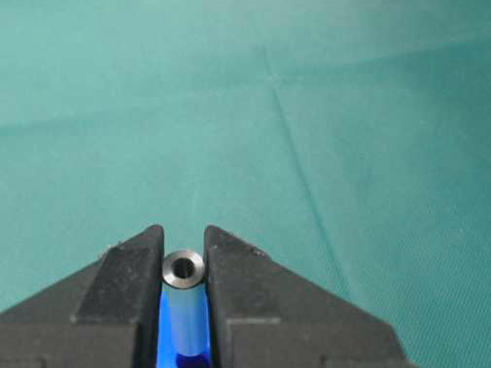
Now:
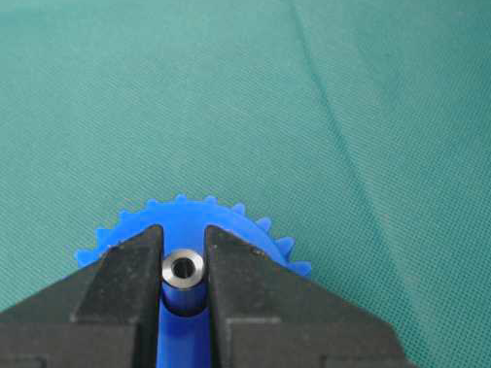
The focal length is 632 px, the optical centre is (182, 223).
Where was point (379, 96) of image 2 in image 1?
[354, 193]
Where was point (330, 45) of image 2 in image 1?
[313, 149]
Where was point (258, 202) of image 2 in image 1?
hidden
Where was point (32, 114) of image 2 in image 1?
[68, 206]
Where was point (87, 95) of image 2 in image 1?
[113, 191]
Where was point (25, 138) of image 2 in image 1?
[62, 227]
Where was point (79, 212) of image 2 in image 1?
hidden
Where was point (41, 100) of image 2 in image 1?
[75, 195]
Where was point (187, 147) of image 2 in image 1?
[195, 235]
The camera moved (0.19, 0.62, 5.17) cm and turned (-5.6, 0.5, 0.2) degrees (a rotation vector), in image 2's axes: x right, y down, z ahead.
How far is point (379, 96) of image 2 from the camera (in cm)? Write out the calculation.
Same point in image 1: (354, 193)
Lens distortion: small
With the camera's turn undone = (354, 193) rotated by (5.6, -0.5, -0.2) degrees = (349, 130)
Shift in y = 130 − 96 = 34 px
Pixels from centre = 130 − 223 = -93 px
Depth = (focal length × move down − pixels from centre × move ahead) ÷ shift = (632 × 0.62 − (-93) × 5.17) ÷ 34 = (391.84 − (-480.81)) ÷ 34 = 872.65 ÷ 34 = 25.7 cm
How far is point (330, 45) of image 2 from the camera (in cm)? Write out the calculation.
Same point in image 1: (313, 149)
Lens distortion: small
With the camera's turn undone = (313, 149) rotated by (5.6, -0.5, -0.2) degrees = (309, 85)
Shift in y = 85 − 45 = 40 px
Pixels from centre = 85 − 223 = -138 px
Depth = (focal length × move down − pixels from centre × move ahead) ÷ shift = (632 × 0.62 − (-138) × 5.17) ÷ 40 = (391.84 − (-713.46)) ÷ 40 = 1105.3 ÷ 40 = 27.6 cm
